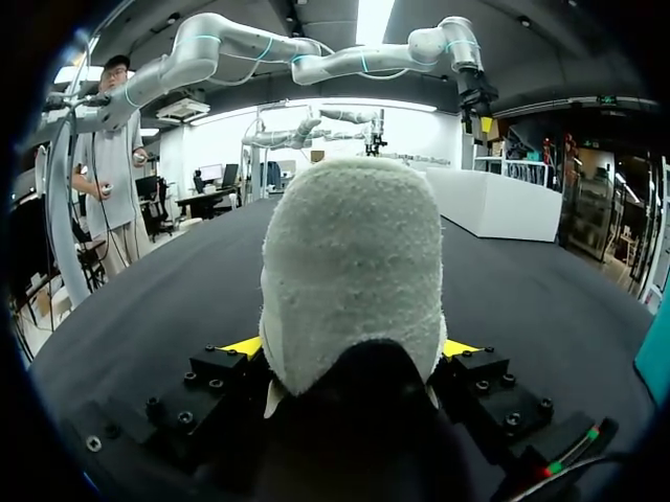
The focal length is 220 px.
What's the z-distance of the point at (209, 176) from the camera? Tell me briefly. It's 425.1 centimeters away.
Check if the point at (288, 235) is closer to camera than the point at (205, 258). Yes.
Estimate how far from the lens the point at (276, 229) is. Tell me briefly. That's 6.6 centimeters.
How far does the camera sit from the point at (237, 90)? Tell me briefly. The camera is 347.6 centimeters from the point at (237, 90).
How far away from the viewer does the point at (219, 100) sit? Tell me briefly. Estimated at 351.2 centimeters.
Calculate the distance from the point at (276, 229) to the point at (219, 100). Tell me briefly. 591.7 centimeters
